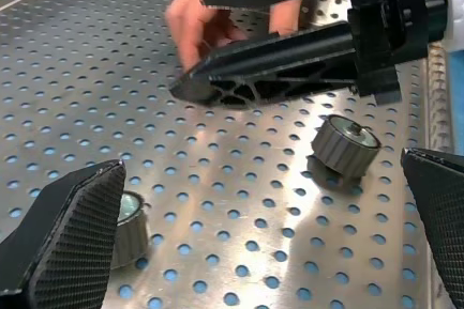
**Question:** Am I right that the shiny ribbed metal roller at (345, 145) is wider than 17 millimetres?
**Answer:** Yep

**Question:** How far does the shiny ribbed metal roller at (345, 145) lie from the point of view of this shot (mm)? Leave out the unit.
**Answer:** 232

